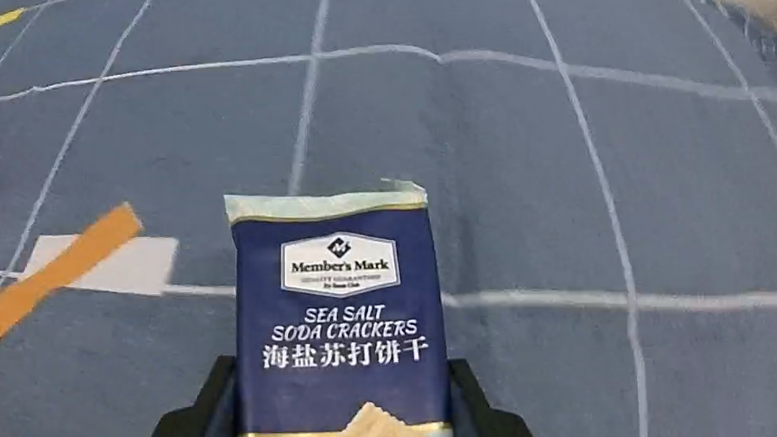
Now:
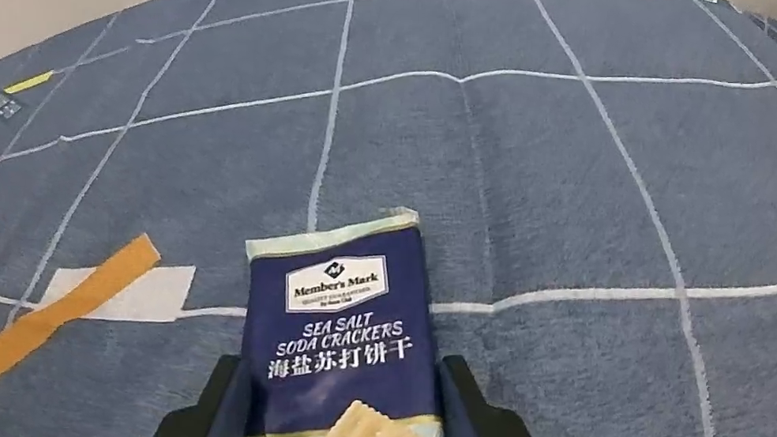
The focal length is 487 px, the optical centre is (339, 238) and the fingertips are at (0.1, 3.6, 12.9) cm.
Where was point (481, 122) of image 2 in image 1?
[457, 106]
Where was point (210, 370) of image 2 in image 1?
[205, 368]
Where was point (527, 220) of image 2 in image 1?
[495, 216]
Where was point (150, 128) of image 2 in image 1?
[125, 83]
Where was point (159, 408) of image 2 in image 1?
[150, 387]
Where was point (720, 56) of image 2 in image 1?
[699, 56]
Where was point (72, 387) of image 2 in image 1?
[62, 359]
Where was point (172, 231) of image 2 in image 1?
[152, 201]
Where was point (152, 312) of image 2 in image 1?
[137, 284]
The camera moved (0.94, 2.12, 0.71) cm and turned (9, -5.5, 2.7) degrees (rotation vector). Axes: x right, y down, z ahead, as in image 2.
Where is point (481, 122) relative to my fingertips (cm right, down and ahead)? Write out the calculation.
Match in image 1: (457, 106)
Lens distortion: small
Corrected for the turn = (457, 106) rotated by (-9, 5.5, -2.7) degrees = (499, 177)
Disparity in y = 177 - 122 = 55 px
Pixels from centre = 177 - 238 = -61 px
Depth = (focal length × move down - pixels from centre × move ahead) / disparity = (487 × 2.12 - (-61) × 0.71) / 55 = (1032.44 - (-43.31)) / 55 = 1075.75 / 55 = 19.6 cm
Right of the camera ≈ 6.0 cm
Down from the camera ≈ -4.9 cm
From the fingertips = (right, down, depth) - fingertips = (6.0, -4.9, 19.6) - (0.1, 3.6, 12.9) = (5.9, -8.5, 6.7) cm
Would the fingertips close on that exact spot? no
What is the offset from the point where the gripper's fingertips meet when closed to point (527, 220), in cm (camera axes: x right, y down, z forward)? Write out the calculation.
Match in image 1: (495, 216)
Lens distortion: small
Corrected for the turn = (495, 216) rotated by (-9, 5.5, -2.7) degrees = (550, 285)
Disparity in y = 285 - 220 = 65 px
Pixels from centre = 285 - 238 = 47 px
Depth = (focal length × move down - pixels from centre × move ahead) / disparity = (487 × 2.12 - 47 × 0.71) / 65 = (1032.44 - 33.37) / 65 = 999.07 / 65 = 15.4 cm
Right of the camera ≈ 6.2 cm
Down from the camera ≈ -0.6 cm
From the fingertips = (right, down, depth) - fingertips = (6.2, -0.6, 15.4) - (0.1, 3.6, 12.9) = (6.1, -4.2, 2.5) cm
Would the fingertips close on that exact spot? no
